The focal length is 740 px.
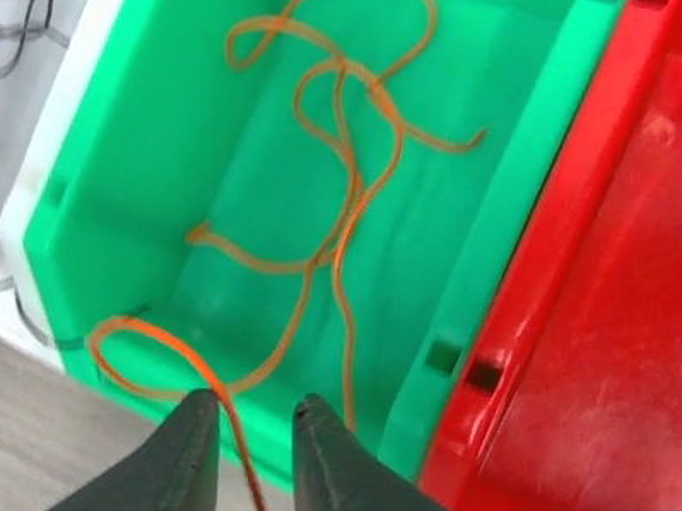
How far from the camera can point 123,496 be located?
86 mm

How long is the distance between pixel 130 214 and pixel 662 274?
0.524ft

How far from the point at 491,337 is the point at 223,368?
0.345 feet

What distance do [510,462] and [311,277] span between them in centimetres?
8.7

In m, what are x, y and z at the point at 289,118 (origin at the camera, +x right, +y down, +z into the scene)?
(-0.019, -0.048, 0.266)

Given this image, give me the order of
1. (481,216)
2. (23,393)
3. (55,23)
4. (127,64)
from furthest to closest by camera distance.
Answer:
1. (55,23)
2. (23,393)
3. (127,64)
4. (481,216)

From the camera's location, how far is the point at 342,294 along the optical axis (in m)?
0.248

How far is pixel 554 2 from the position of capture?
0.238 meters

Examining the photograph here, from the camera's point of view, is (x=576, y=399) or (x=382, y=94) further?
(x=382, y=94)

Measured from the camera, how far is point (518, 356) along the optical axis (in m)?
0.162

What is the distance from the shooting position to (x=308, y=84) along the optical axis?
10.50 inches

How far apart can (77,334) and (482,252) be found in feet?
0.406

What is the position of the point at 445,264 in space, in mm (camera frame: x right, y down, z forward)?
(33, 3, 245)

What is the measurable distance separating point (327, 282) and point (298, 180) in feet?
0.125

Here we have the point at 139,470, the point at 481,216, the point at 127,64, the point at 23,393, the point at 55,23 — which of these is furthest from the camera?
the point at 55,23

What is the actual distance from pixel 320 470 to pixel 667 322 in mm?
162

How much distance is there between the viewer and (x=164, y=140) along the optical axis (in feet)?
0.739

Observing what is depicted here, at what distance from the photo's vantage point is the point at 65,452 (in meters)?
0.269

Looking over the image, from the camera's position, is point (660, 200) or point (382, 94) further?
point (382, 94)

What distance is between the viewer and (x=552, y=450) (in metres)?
0.227

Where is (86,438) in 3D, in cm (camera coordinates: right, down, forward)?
(-9.7, 6.9, 26.8)

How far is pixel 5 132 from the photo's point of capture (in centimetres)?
29.8

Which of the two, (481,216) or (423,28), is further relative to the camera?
(423,28)
